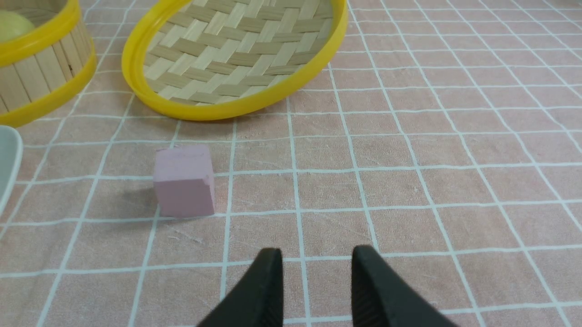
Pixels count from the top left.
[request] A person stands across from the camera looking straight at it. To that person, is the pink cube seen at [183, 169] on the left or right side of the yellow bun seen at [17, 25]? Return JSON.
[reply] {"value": "left"}
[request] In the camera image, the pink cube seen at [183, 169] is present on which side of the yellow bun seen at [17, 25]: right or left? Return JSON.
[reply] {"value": "right"}
